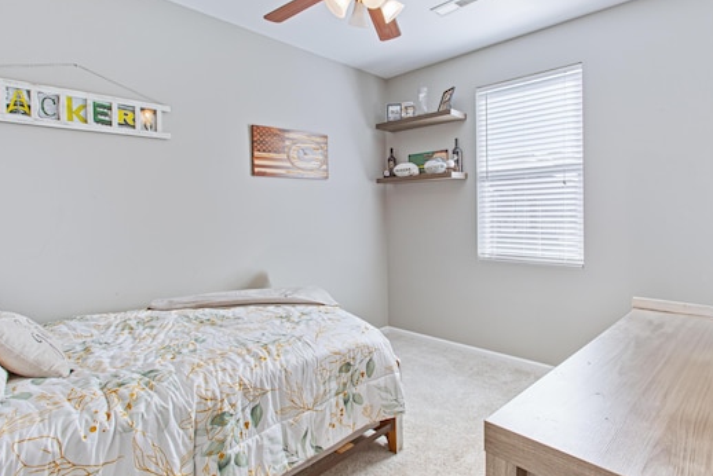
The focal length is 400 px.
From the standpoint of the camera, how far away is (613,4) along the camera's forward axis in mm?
2522

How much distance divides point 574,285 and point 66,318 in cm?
330

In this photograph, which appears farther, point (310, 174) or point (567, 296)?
point (310, 174)

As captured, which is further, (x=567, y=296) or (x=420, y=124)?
(x=420, y=124)

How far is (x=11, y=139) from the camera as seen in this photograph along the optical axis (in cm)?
220

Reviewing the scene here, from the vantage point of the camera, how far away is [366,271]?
4.02 metres

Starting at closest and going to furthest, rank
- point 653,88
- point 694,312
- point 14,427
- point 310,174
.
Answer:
point 14,427, point 694,312, point 653,88, point 310,174

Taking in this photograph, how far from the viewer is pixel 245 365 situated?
1695mm

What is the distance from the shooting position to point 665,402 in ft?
3.30

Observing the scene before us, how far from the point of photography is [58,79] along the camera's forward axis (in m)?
2.31

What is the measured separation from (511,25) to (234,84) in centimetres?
215

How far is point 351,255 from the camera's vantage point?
3.88 meters

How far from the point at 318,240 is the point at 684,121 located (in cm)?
280

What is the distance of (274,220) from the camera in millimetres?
3311

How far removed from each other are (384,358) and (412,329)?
199 centimetres

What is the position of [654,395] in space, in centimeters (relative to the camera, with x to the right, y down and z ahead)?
(81, 43, 105)

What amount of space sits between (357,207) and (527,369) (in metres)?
2.07

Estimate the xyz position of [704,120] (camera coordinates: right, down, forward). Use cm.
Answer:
(210, -71, 224)

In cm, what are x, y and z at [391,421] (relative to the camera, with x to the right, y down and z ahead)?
(19, 98, 216)

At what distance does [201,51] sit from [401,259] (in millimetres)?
2533

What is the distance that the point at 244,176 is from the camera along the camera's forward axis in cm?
312

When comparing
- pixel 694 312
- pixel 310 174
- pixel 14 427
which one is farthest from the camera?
pixel 310 174

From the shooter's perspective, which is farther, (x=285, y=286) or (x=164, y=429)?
(x=285, y=286)
